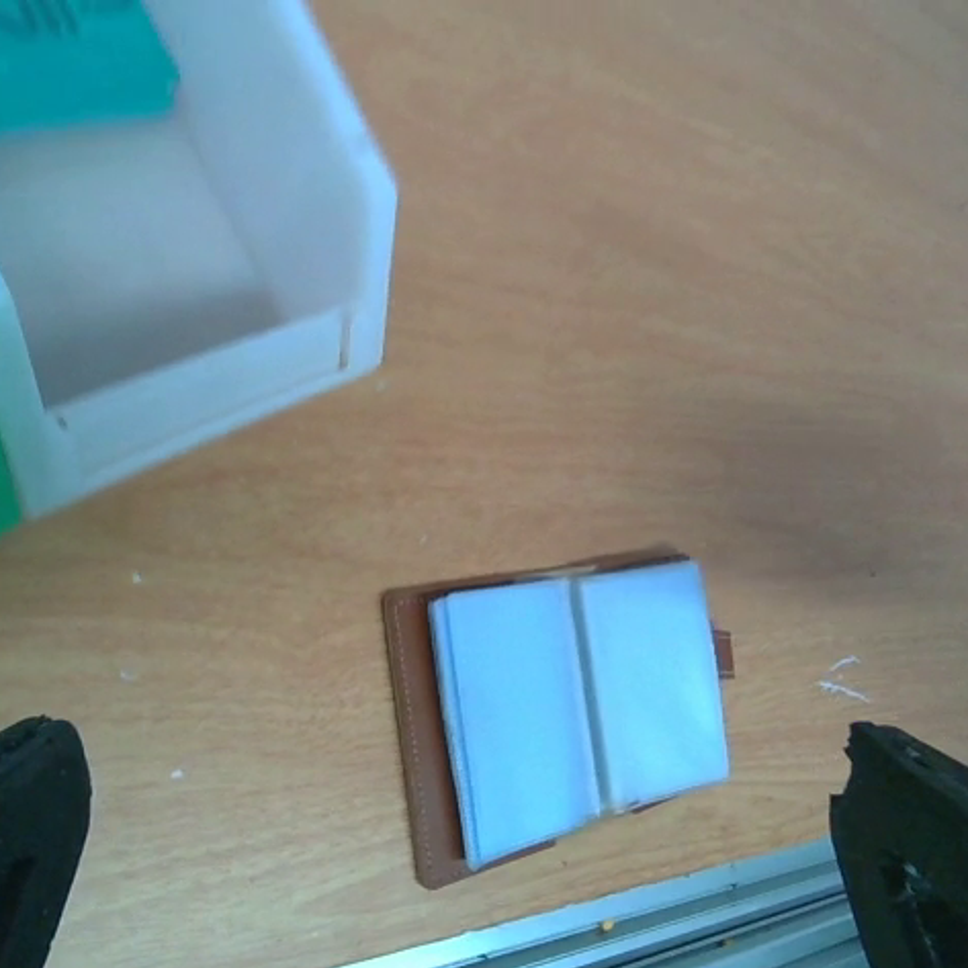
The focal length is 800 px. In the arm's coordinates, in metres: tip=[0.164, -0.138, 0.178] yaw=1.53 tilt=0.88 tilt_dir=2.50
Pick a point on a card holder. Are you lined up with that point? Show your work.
Card holder: at (426, 766)
Going straight down, the gripper lands at: (129, 707)
Error right in the image ≈ 0.101 m
Error up in the image ≈ -0.020 m
Image right, in the arm's axes = (cos(yaw), sin(yaw)) = (cos(1.53), sin(1.53)) = (0.041, 0.999)
Image up, in the arm's axes = (-sin(yaw), cos(yaw)) = (-0.999, 0.041)
Move = error right × image right + error up × image up = 0.101 × (0.041, 0.999) + (-0.020) × (-0.999, 0.041) = (0.024, 0.100) m
Goal = tip + move = (0.164, -0.138) + (0.024, 0.100) = (0.188, -0.038) m
Length of the move = √(0.024² + 0.100²) = 0.103 m
Lined up (within 0.02 m)? 0.103 ≥ 0.02, so no
